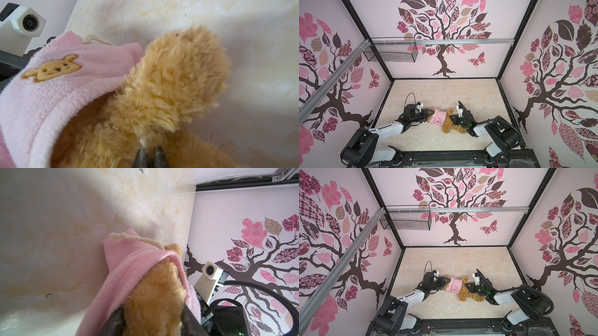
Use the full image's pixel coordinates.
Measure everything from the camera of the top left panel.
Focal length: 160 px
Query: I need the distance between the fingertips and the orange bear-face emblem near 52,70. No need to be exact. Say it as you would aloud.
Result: Seventy-seven millimetres.
